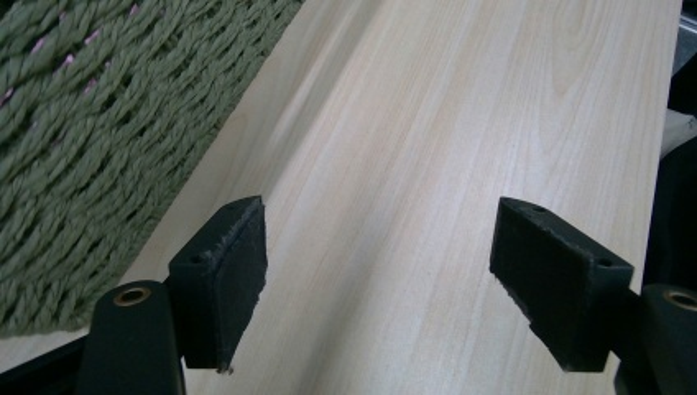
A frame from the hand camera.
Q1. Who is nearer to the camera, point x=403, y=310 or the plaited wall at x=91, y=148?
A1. The plaited wall at x=91, y=148 is closer.

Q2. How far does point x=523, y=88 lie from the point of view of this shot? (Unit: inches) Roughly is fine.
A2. 9 in from the camera.

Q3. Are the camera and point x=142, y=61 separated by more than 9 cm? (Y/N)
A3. Y

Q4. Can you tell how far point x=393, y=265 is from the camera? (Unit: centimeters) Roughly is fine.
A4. Estimated at 18 cm.

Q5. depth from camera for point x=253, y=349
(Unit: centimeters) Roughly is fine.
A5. Maybe 17 cm.

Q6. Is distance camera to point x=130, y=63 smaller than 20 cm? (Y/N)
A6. Y

